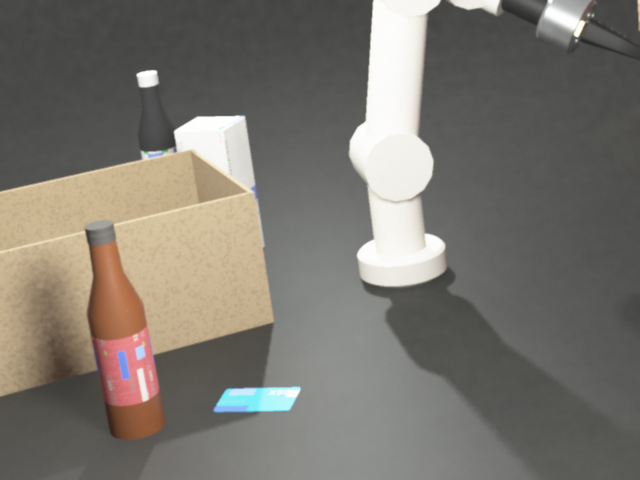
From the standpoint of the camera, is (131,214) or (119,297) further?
(131,214)

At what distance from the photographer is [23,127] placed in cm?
293.1

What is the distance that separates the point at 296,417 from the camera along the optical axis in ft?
4.83

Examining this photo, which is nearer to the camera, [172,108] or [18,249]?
[18,249]

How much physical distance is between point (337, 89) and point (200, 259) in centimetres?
126.8

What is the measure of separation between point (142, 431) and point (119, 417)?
2.9 cm

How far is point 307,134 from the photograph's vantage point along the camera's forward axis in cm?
257.2

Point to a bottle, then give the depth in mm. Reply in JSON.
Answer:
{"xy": [121, 341], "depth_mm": 1438}

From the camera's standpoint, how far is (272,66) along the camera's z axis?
318.7 cm

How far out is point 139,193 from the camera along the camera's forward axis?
1893mm

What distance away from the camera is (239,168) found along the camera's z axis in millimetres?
1930

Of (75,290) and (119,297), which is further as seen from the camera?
(75,290)

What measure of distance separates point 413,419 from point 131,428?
0.30 m

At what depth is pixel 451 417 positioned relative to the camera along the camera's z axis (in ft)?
4.68

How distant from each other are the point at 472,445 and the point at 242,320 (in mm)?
440

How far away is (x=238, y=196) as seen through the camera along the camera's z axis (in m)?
1.67

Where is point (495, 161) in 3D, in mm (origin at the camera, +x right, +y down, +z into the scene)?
(284, -127, 2256)

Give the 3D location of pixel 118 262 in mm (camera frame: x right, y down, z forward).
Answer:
(-207, 23, 1434)
